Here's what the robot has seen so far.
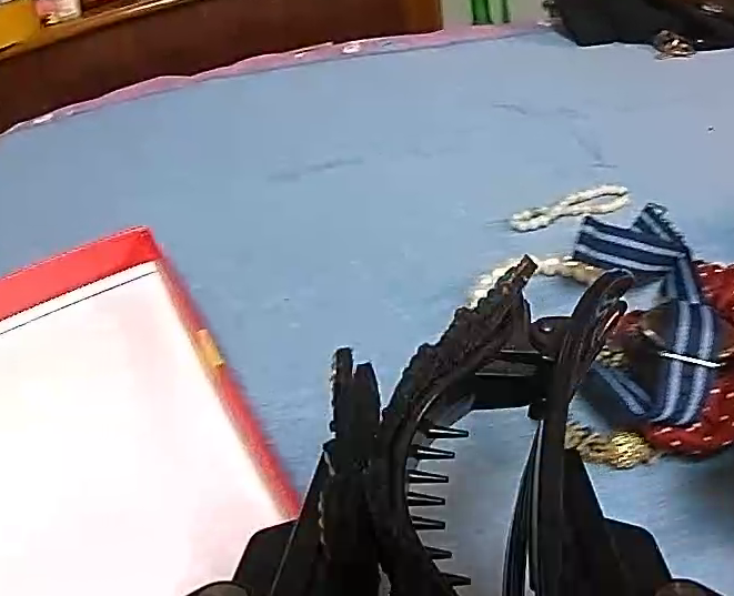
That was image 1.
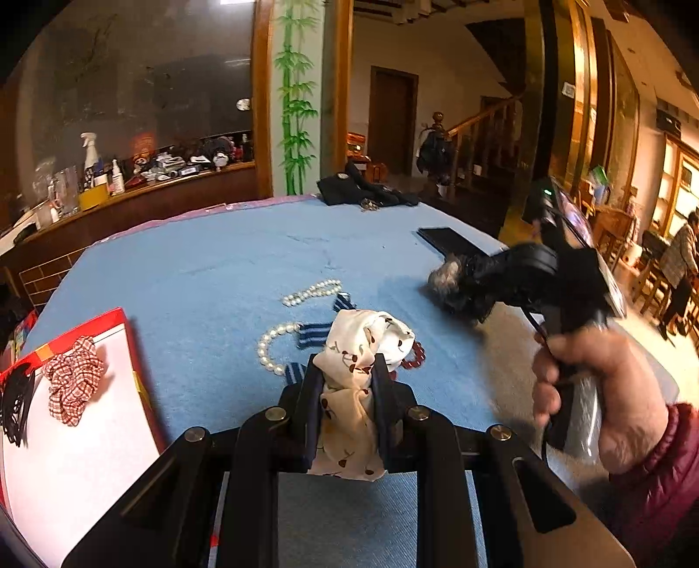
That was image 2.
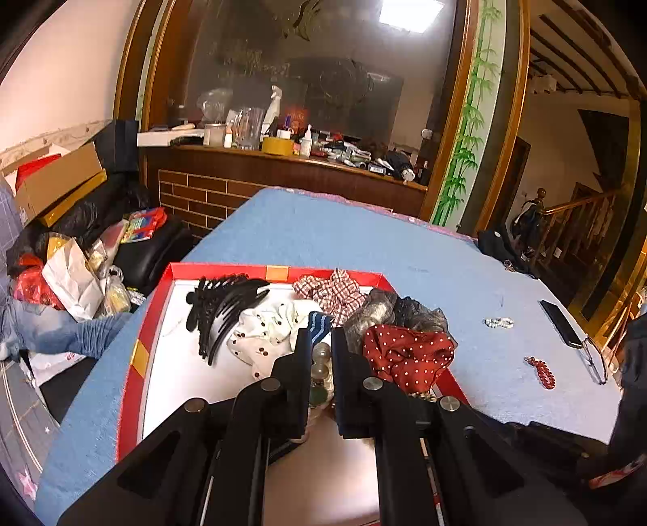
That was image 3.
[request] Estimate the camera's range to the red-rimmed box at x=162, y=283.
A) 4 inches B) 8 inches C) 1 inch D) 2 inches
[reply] B)
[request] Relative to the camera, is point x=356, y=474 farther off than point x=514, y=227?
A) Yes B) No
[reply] B)
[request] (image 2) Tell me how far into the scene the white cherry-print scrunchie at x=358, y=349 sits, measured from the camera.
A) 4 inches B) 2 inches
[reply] A)
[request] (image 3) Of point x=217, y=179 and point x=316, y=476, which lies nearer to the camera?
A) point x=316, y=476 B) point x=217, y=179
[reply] A)
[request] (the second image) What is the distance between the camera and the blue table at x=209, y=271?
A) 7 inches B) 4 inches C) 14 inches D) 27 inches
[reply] C)
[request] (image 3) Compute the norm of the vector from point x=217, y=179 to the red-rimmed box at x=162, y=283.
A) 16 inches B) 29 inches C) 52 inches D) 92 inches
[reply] B)
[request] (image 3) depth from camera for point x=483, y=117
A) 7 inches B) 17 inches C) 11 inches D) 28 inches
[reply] D)
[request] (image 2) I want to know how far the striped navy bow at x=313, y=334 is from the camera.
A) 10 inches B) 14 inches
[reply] A)
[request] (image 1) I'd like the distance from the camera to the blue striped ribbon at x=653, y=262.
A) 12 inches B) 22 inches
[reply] A)
